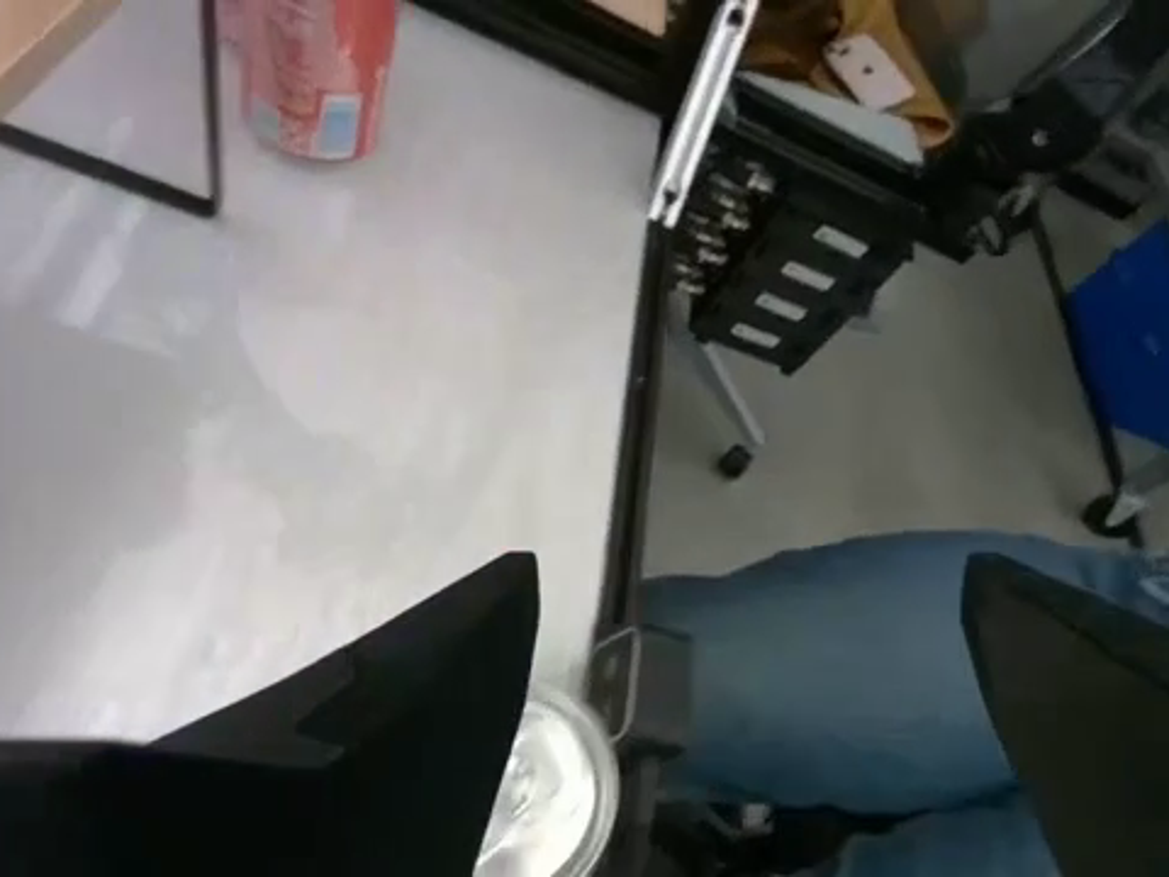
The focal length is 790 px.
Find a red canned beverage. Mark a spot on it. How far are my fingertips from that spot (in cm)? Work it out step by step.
Where the fingertips would meet: pixel (747, 585), depth ~ 11.0 cm
Red canned beverage: pixel (317, 40), depth ~ 34.9 cm
Forward = object depth - fingertip depth = 34.9 - 11.0 = 23.9 cm
Right of the fingertips ~ -16.9 cm
Down from the fingertips ~ -20.1 cm
Distance = sqrt(forward**2 + right**2 + down**2) = sqrt(23.9**2 + (-16.9)**2 + (-20.1)**2) = 35.5 cm
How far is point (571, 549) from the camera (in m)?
0.373
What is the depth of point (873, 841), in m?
0.501
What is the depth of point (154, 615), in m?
0.284
